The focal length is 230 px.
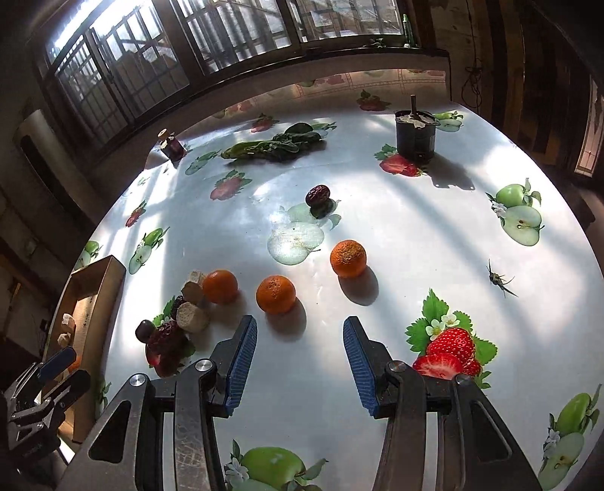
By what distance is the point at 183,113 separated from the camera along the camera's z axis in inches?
41.34

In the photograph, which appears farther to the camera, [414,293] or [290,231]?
[290,231]

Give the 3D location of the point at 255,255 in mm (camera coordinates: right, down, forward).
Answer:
(-46, -5, 244)

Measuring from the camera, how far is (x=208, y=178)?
398mm

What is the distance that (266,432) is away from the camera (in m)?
0.138

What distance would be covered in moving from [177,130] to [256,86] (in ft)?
1.912

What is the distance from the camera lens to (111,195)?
1.517m

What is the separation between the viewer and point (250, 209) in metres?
0.294

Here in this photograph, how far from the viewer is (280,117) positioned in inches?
19.20

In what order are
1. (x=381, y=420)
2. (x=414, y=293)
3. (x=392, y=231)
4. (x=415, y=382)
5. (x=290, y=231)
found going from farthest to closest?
(x=290, y=231)
(x=392, y=231)
(x=414, y=293)
(x=381, y=420)
(x=415, y=382)

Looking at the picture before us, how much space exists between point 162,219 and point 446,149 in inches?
19.26

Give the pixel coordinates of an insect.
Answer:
(498, 280)

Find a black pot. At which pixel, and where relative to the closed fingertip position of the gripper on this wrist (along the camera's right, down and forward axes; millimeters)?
(415, 134), offset (152, -201, 112)

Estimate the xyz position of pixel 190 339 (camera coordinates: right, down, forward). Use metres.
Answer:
(-0.107, 0.078, 0.203)

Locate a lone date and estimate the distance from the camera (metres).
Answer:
[318,195], 0.250 metres

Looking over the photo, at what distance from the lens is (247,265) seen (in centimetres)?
23.8

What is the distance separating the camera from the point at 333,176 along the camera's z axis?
291mm

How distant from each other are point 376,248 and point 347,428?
15.6 cm

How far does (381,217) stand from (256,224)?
14.4cm

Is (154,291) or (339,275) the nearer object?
(339,275)
